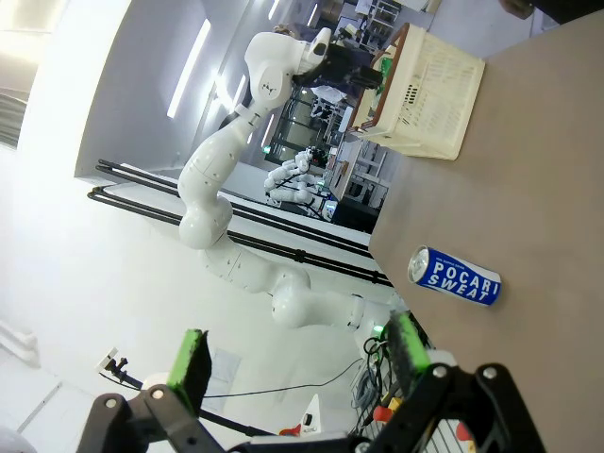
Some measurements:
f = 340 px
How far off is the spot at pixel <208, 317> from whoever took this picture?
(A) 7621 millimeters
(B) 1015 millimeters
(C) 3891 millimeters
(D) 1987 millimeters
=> D
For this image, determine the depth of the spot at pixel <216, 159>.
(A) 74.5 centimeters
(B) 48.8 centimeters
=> A
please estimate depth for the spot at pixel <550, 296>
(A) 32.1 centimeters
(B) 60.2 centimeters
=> A
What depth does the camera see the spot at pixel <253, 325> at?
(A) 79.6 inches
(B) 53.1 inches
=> A
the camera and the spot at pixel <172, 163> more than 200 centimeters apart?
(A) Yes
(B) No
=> A
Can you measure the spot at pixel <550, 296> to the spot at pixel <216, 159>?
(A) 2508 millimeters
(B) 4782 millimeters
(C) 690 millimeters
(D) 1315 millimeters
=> C
